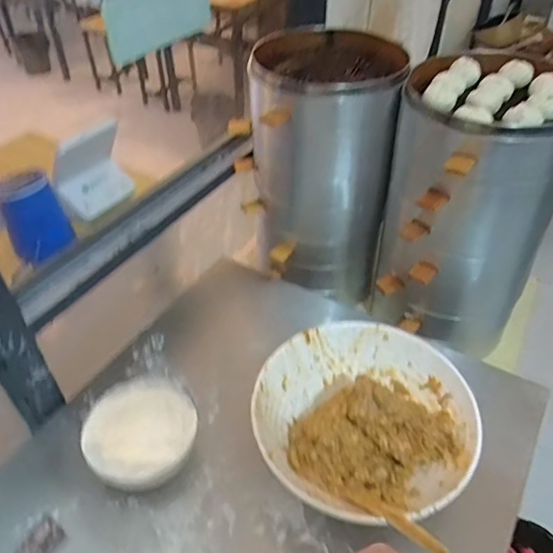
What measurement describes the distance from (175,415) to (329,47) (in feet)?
2.123

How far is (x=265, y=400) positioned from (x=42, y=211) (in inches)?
16.46

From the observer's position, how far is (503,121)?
646mm

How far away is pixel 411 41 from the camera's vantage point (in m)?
1.628

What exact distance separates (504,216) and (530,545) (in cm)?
86.9

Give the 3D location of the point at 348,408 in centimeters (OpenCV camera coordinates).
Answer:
(8.7, 15.8, 61.2)

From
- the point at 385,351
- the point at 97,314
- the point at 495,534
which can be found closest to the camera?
the point at 495,534

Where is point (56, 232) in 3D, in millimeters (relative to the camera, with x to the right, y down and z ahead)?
(-326, -64, 754)

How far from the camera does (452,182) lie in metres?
0.693

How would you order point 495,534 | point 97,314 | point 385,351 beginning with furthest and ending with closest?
point 97,314 → point 385,351 → point 495,534

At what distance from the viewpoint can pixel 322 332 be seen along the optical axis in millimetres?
712

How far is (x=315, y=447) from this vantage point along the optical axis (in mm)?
596

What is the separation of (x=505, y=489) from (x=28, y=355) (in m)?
0.627

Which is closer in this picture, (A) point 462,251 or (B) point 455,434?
(B) point 455,434

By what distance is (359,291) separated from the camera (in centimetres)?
103.3

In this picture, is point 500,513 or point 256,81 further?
point 256,81

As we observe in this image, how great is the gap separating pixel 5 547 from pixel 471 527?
54.6 cm

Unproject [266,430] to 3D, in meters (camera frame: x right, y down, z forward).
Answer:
(-0.012, 0.181, 0.599)

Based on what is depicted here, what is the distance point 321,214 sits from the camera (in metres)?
0.904

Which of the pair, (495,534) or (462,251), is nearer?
(495,534)

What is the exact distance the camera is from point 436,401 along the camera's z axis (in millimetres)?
667

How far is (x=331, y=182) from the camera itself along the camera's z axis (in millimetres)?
870

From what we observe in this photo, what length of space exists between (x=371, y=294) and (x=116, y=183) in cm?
52.6
